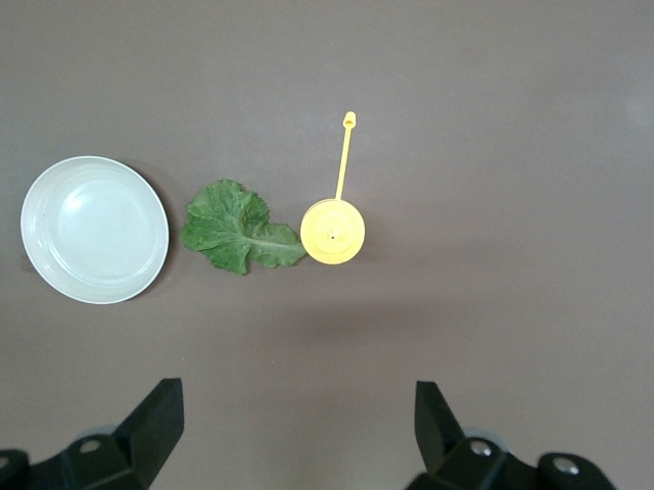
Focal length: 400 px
Prompt: the spot at (355, 437) further than 100 cm from cam
Response: no

Prompt: What's the camera depth reading for the spot at (232, 217) in centimetres?
Response: about 52.5 cm

Prompt: Which is the more distant of the spot at (550, 414) and the spot at (609, 21)?
Response: the spot at (550, 414)

Prompt: Range to the spot at (291, 43) in centimetres?
Response: about 50.6 cm

Prompt: Work out how far the spot at (87, 118) is from the camera's viewpoint. (in centimetres)
Response: about 52.4 cm

Prompt: what is distance of the spot at (56, 230) to the camera
(in centimetres)
Response: about 53.8 cm

Prompt: The spot at (291, 43) from the spot at (87, 118), distance in centimetres?
Response: about 29.0 cm

